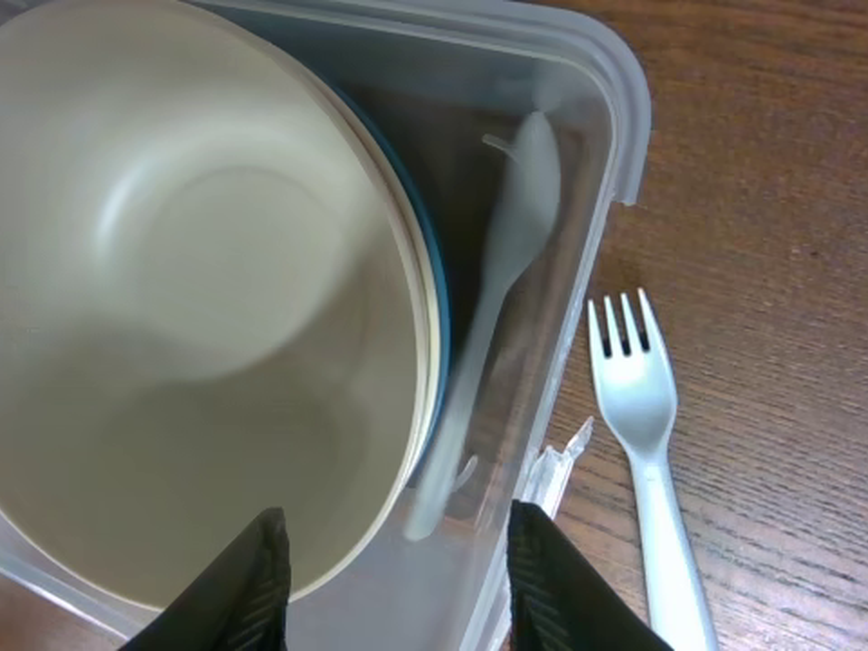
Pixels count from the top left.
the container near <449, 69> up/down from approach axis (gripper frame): 0.067m up.
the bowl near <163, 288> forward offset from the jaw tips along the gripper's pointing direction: 0.143m.
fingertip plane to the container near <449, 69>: 0.151m.
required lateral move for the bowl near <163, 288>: Left.
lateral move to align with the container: 0.023m to the right.
